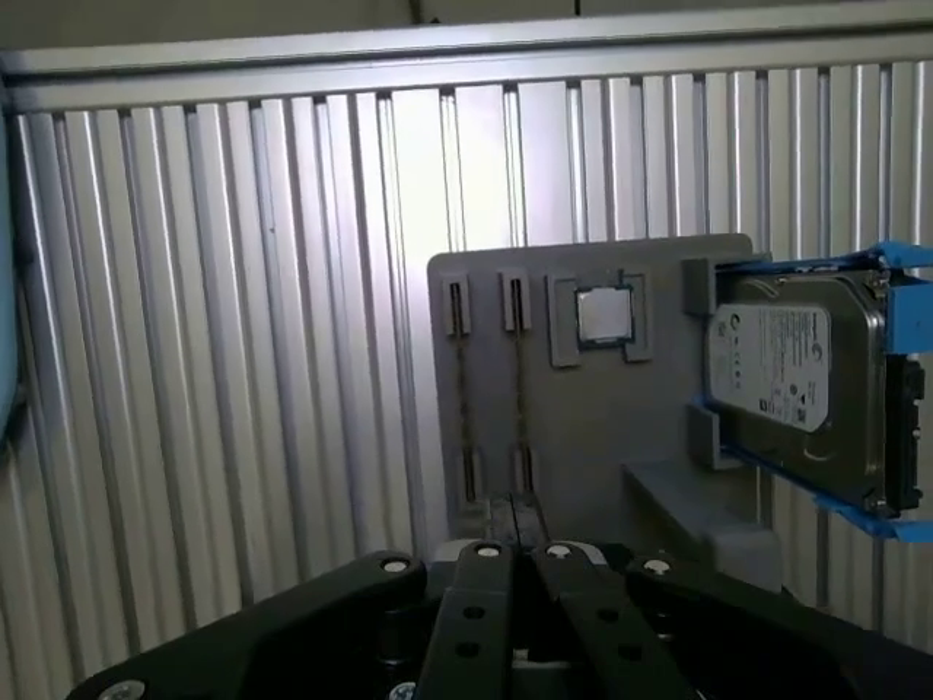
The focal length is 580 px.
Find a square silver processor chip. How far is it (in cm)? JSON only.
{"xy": [605, 312], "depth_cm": 35.1}
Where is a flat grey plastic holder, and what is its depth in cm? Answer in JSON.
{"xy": [613, 423], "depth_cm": 37.0}
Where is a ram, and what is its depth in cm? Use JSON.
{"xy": [462, 385], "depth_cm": 36.4}
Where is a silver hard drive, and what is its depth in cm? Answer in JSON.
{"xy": [802, 379], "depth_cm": 26.6}
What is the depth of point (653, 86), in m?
0.354
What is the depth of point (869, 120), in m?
0.361
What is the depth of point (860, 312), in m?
0.227
